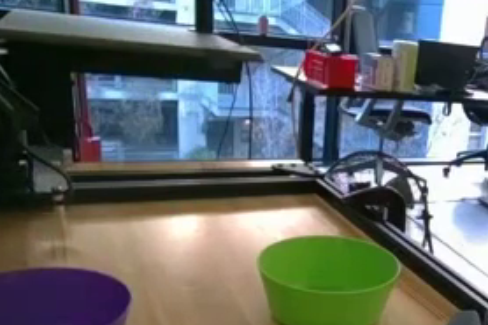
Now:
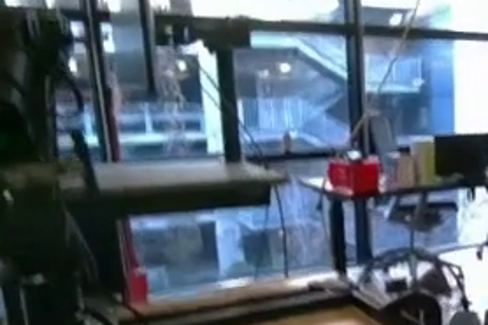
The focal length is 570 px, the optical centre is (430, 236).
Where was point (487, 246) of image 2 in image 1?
[454, 165]
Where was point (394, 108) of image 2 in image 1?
[379, 8]
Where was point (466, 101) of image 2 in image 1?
[454, 13]
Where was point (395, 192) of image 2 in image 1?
[371, 94]
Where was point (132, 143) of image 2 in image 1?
[93, 2]
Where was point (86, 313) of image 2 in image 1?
[32, 159]
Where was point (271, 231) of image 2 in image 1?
[236, 119]
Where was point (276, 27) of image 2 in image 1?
out of view
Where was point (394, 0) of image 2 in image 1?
out of view
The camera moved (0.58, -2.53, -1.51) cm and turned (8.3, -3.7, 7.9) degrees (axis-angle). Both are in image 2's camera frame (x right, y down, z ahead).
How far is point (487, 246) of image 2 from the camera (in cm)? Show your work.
Match in image 1: (454, 165)
Lens distortion: small
Without the rotation = (454, 165) rotated by (-8.3, 3.7, -7.9) degrees = (486, 242)
Shift in y = 242 − 246 = -4 px, too small to triangulate
Estimated depth ≈ 436.4 cm
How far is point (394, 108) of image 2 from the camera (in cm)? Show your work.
Match in image 1: (379, 8)
Lens distortion: small
Without the rotation = (379, 8) rotated by (-8.3, 3.7, -7.9) degrees = (394, 106)
Shift in y = 106 − 108 = -2 px, too small to triangulate
Estimated depth ≈ 402.9 cm
